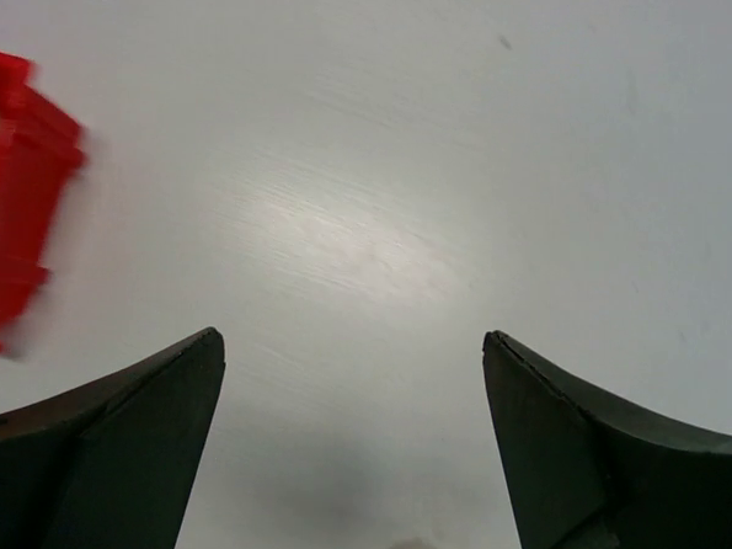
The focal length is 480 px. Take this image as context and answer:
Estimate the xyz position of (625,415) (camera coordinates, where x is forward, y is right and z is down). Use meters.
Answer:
(0.082, 0.045, 0.024)

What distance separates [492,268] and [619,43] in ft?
0.701

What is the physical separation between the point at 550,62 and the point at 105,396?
15.76 inches

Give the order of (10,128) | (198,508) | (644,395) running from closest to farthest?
(10,128), (198,508), (644,395)

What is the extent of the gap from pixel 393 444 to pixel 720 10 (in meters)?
0.437

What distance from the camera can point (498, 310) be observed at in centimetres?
35.8

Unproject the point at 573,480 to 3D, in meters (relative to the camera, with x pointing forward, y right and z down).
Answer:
(0.082, 0.036, 0.036)

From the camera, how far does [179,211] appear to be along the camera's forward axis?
357 millimetres

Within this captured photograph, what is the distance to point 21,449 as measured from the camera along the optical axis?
0.211 ft

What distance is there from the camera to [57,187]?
1.133 feet

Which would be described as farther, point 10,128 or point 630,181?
point 630,181

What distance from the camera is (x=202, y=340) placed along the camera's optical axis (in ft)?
0.437

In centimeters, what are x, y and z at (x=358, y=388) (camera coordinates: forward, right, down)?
(34.7, -0.5, 8.2)

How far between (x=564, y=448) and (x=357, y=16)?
0.378 m

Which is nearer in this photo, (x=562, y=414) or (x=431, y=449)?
(x=562, y=414)

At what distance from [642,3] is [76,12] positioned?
44.7 centimetres

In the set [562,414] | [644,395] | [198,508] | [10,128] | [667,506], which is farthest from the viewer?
[644,395]

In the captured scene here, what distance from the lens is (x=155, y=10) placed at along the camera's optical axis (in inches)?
14.74

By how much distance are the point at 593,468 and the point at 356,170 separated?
0.314 metres

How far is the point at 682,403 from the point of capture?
35.4 cm

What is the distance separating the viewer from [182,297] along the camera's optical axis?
35.0cm

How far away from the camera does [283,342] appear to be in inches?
13.73

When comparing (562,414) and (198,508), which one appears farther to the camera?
(198,508)
